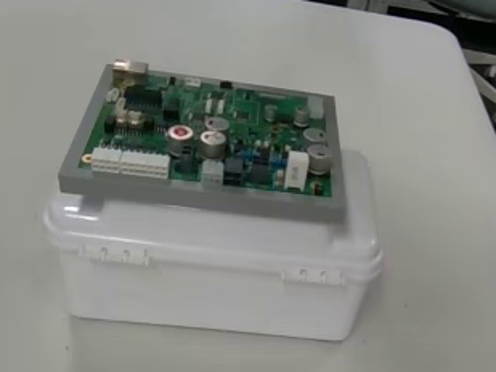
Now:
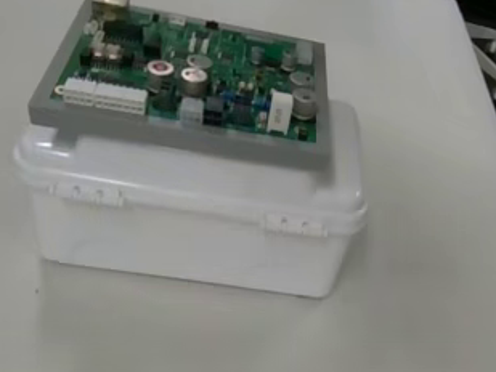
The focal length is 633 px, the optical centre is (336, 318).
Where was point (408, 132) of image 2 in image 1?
[416, 170]
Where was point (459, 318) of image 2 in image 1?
[476, 354]
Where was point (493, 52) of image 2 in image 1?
[493, 76]
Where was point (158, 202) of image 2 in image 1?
[182, 260]
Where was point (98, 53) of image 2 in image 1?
[121, 120]
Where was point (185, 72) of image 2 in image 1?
[204, 136]
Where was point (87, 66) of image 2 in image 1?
[111, 133]
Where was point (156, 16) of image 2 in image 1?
[173, 79]
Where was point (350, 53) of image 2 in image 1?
[356, 95]
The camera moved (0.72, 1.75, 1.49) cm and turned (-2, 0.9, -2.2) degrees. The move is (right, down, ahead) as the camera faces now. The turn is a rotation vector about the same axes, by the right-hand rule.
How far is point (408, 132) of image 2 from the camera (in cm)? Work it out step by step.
In image 1: (416, 170)
Lens distortion: small
Without the rotation = (416, 170) rotated by (2, -0.9, 2.2) degrees = (413, 150)
Shift in y = 150 − 132 = 18 px
Pixels from centre = 150 − 318 = -168 px
Depth = (focal length × move down − pixels from centre × move ahead) / shift = (633 × 1.75 − (-168) × 1.49) / 18 = (1107.75 − (-250.32)) / 18 = 1358.07 / 18 = 75.4 cm
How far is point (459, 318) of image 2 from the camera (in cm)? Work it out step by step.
In image 1: (476, 354)
Lens distortion: small
Without the rotation = (476, 354) rotated by (2, -0.9, 2.2) degrees = (464, 337)
Shift in y = 337 − 318 = 19 px
Pixels from centre = 337 − 318 = 19 px
Depth = (focal length × move down − pixels from centre × move ahead) / shift = (633 × 1.75 − 19 × 1.49) / 19 = (1107.75 − 28.31) / 19 = 1079.44 / 19 = 56.8 cm
